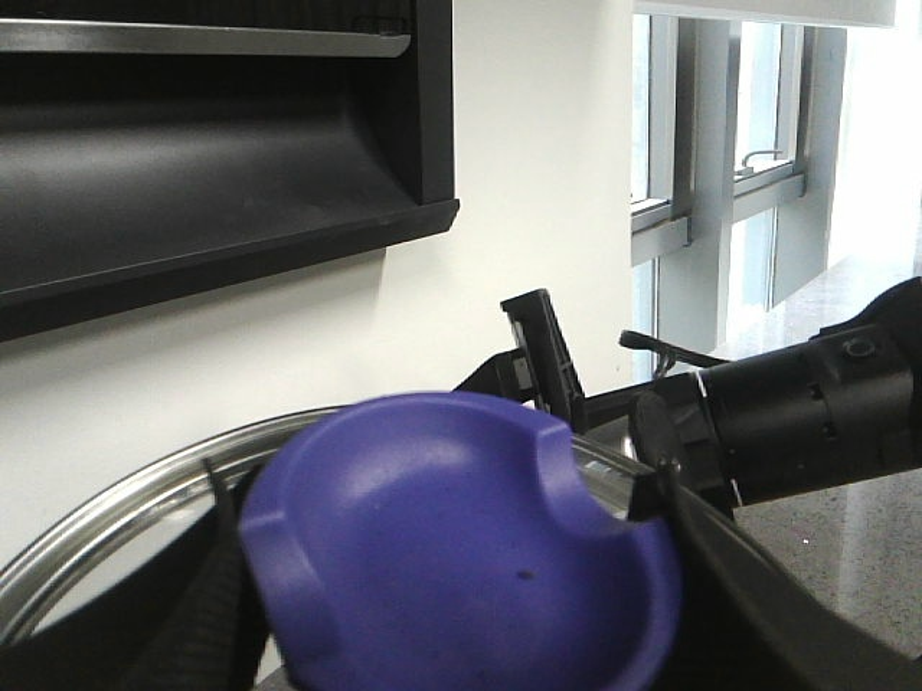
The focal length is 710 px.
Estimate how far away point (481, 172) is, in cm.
62.0
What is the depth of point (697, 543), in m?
0.090
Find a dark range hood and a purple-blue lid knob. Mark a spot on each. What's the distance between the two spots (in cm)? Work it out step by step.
Dark range hood: at (193, 147), depth ≈ 40.2 cm
Purple-blue lid knob: at (430, 547), depth ≈ 9.5 cm
Gap across the image ≈ 19.3 cm
Depth gap = 40.2 − 9.5 = 30.7 cm
Distance = √(gap across the image² + depth gap²) = √(19.3² + 30.7²) = 36.3 cm
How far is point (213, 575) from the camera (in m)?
0.086
